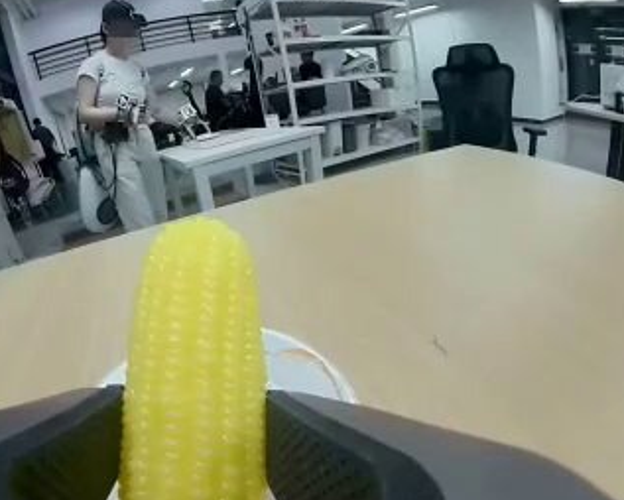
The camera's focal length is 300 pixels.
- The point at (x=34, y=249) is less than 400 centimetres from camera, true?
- yes
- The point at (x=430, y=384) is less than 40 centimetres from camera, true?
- yes
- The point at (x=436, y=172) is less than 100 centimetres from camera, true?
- yes
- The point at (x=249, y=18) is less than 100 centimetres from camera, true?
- no
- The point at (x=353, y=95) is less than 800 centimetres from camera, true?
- yes
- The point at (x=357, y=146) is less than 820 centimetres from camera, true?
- yes
